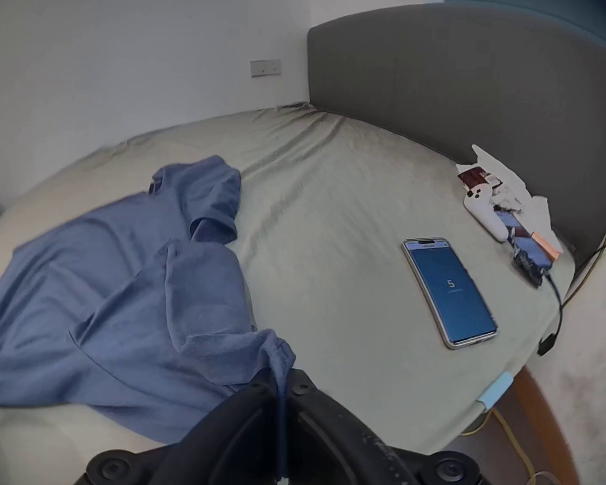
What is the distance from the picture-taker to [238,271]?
0.24m

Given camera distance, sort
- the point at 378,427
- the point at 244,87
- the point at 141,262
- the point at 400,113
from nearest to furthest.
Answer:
the point at 378,427 < the point at 141,262 < the point at 400,113 < the point at 244,87

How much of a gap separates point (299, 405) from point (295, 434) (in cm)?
1.4

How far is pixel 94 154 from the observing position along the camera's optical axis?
910 mm

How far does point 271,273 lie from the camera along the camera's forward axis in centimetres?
26.3

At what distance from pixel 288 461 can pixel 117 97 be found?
4.983 ft

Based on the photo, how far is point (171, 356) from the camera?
163 mm

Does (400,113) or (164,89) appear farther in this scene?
(164,89)

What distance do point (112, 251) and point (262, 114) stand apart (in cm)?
101.8

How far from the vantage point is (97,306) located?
0.20 metres

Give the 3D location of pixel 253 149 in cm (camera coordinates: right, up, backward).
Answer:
(-12.9, 25.4, -60.6)

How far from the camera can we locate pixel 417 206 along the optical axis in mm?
383

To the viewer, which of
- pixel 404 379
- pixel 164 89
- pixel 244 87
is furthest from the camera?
pixel 244 87

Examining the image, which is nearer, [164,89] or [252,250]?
[252,250]

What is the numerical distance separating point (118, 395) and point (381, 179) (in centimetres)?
52.5

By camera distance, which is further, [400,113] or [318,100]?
[318,100]

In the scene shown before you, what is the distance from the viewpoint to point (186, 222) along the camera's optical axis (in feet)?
1.08

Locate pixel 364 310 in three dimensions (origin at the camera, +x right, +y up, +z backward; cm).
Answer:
(6.3, -6.7, -22.8)

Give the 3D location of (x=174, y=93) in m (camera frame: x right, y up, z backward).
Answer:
(-0.662, 0.819, -0.999)

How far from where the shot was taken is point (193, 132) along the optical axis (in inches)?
34.23

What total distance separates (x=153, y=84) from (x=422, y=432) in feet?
5.04

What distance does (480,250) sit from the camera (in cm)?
30.2

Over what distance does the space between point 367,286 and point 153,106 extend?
4.530ft
